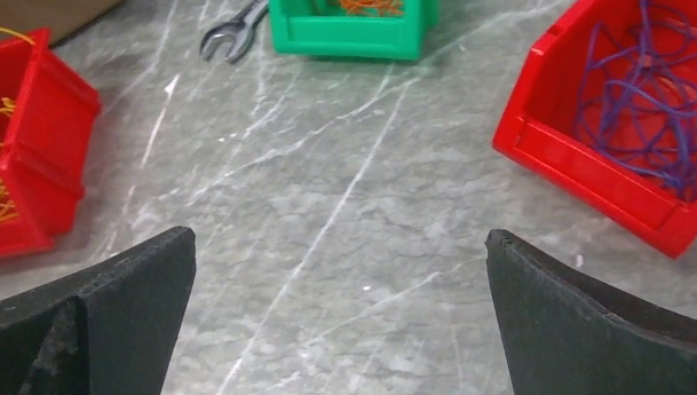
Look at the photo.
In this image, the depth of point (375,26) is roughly 0.358 meters.
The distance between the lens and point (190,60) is 0.462 meters.
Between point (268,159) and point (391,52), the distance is 0.125 meters.
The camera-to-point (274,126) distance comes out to 0.400 meters.
